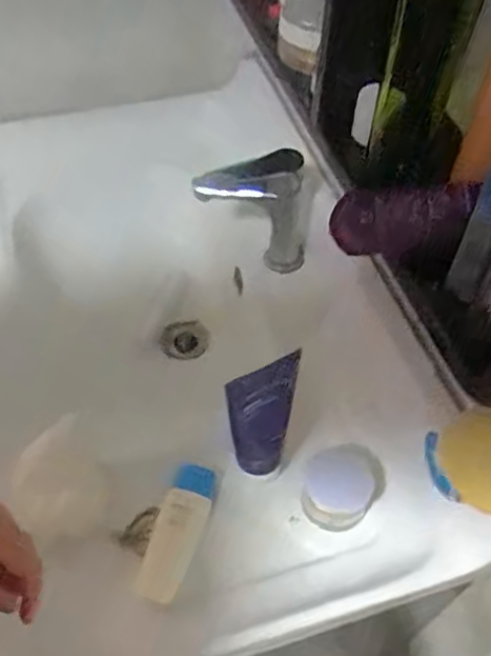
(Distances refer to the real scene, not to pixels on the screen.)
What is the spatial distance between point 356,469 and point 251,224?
1.237 ft

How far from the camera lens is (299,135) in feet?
2.919

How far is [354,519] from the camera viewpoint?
0.596m

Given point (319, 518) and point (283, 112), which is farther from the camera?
point (283, 112)

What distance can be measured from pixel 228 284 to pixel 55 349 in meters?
0.335

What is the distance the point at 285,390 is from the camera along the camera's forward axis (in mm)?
547

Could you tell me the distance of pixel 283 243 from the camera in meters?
0.846

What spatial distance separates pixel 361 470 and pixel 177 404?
15.42 inches

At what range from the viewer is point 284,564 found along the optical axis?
1.997ft

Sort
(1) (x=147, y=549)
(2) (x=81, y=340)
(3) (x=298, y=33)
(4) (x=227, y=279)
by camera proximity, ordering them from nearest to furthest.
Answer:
(3) (x=298, y=33)
(1) (x=147, y=549)
(4) (x=227, y=279)
(2) (x=81, y=340)

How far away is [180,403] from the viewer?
950 millimetres

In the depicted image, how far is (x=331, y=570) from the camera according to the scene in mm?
577

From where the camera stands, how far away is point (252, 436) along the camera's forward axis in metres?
0.587

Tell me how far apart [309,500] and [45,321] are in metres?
0.592

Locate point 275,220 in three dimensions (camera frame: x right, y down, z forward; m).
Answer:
(0.040, -0.139, 0.837)

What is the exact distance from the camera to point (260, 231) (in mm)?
854

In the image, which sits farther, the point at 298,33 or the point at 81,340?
the point at 81,340

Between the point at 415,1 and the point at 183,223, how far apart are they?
53.6 cm

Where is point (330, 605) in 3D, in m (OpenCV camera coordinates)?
(0.074, 0.241, 0.531)

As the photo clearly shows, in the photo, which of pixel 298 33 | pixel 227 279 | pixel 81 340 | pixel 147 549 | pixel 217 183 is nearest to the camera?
pixel 298 33

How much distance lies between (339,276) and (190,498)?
0.363 meters

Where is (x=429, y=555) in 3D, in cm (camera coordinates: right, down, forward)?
(16.8, 20.7, 56.2)

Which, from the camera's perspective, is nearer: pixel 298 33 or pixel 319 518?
pixel 298 33
